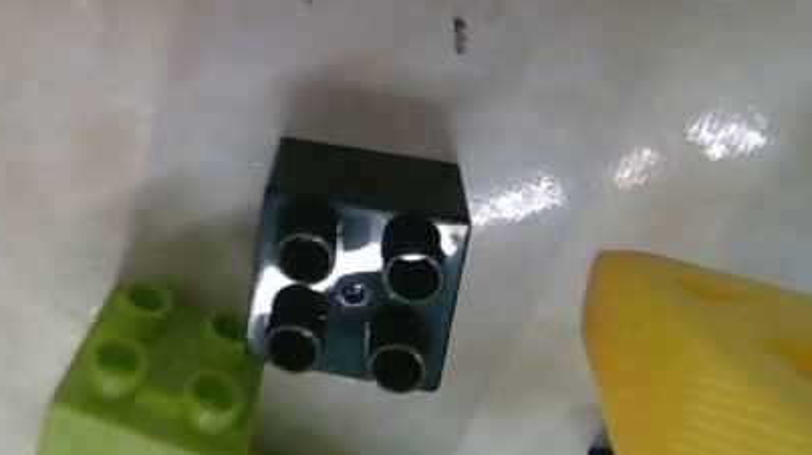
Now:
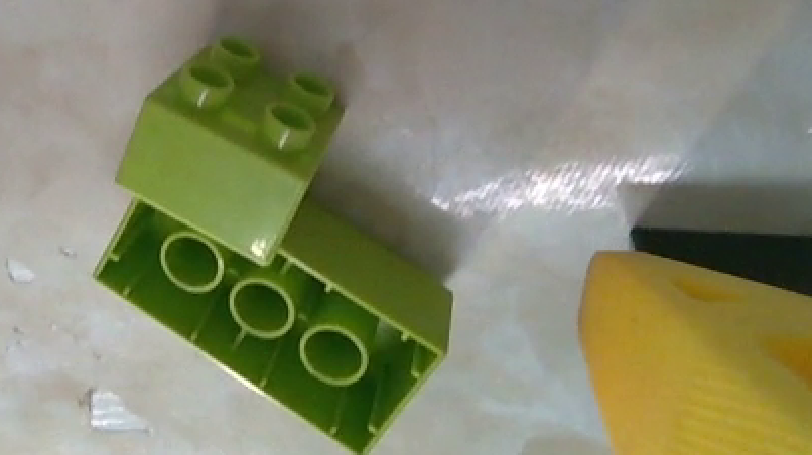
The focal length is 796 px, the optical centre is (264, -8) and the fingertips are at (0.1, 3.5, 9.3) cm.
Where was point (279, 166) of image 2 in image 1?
out of view
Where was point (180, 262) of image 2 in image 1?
out of view
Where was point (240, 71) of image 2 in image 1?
[153, 328]
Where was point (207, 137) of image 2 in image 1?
[123, 435]
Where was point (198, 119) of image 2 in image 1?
[110, 415]
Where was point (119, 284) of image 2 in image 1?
out of view
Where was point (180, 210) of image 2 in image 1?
out of view
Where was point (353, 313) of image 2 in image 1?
out of view
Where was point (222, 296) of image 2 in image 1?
out of view
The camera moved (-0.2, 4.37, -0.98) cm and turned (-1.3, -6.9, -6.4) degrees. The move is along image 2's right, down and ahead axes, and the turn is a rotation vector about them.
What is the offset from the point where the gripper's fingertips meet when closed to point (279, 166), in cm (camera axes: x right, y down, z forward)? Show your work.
In image 1: out of view, so can't triangulate
Estimated depth ≈ 13.2 cm
Right of the camera = (x - centre x) * depth / focal length = (279 - 264) * 13.2 / 796 = 0.2 cm
Down from the camera = (y - centre y) * depth / focal length = (166 - (-8)) * 13.2 / 796 = 2.9 cm
From the fingertips = (right, down, depth) - fingertips = (0.2, 2.9, 13.2) - (0.1, 3.5, 9.3) = (0.1, -0.6, 3.9) cm
Between the fingers? no
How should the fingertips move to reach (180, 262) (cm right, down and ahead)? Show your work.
In image 1: out of view, so can't triangulate
Estimated depth ≈ 15.6 cm
Right of the camera = (x - centre x) * depth / focal length = (180 - 264) * 15.6 / 796 = -1.6 cm
Down from the camera = (y - centre y) * depth / focal length = (262 - (-8)) * 15.6 / 796 = 5.3 cm
From the fingertips = (right, down, depth) - fingertips = (-1.6, 5.3, 15.6) - (0.1, 3.5, 9.3) = (-1.7, 1.8, 6.3) cm
Between the fingers? no
